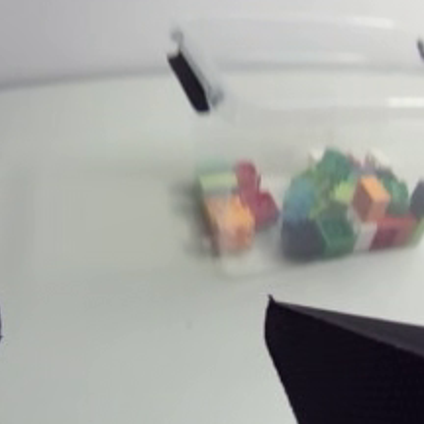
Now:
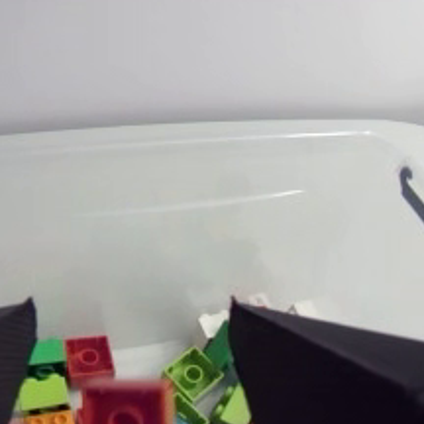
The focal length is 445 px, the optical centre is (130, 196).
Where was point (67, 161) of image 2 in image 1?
[238, 25]
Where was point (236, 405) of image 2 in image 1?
[342, 190]
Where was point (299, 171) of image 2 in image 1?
[358, 45]
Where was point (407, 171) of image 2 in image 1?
[421, 45]
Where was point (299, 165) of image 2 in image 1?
[357, 41]
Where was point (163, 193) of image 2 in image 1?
[286, 49]
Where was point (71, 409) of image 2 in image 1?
[235, 196]
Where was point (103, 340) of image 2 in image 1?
[249, 163]
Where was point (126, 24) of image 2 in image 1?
out of view
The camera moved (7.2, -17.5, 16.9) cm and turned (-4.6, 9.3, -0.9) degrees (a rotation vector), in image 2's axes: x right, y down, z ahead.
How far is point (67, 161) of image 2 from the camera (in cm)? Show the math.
Match in image 1: (238, 25)
Lens distortion: too large to triangulate
Estimated depth ≈ 21.9 cm
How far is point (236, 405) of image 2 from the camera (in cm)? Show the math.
Match in image 1: (342, 190)
Lens distortion: too large to triangulate
Estimated depth ≈ 26.5 cm
